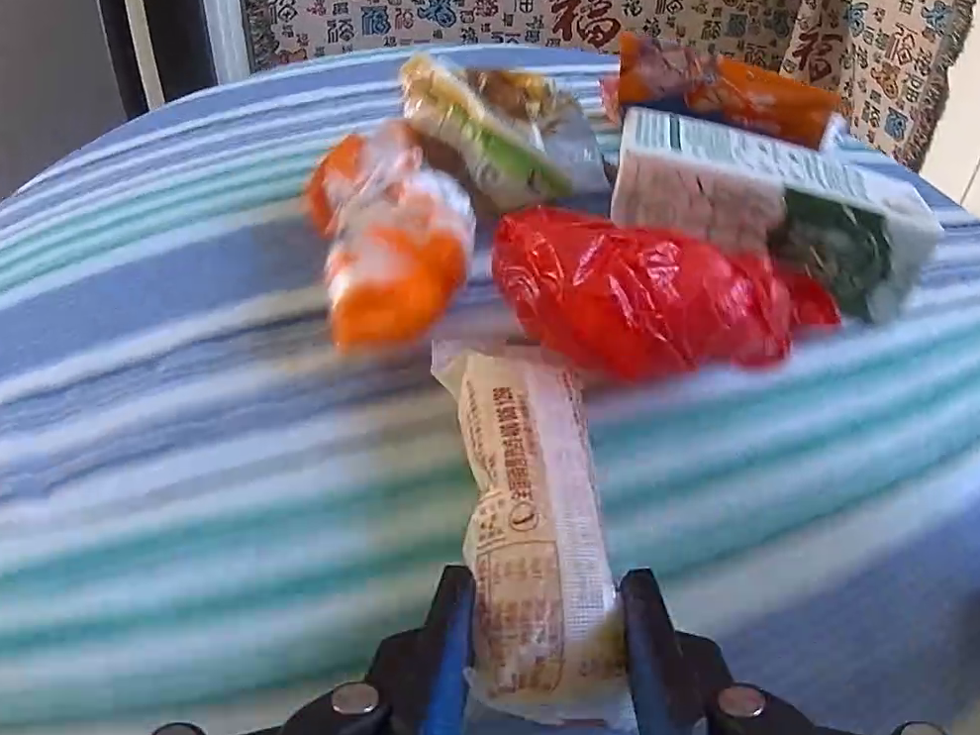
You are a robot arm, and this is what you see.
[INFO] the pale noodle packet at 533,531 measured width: 1.1 inches.
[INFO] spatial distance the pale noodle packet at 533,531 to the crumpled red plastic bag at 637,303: 2.1 inches.
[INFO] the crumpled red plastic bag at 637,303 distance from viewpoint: 5.1 inches.
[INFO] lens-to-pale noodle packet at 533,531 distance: 4.7 inches.
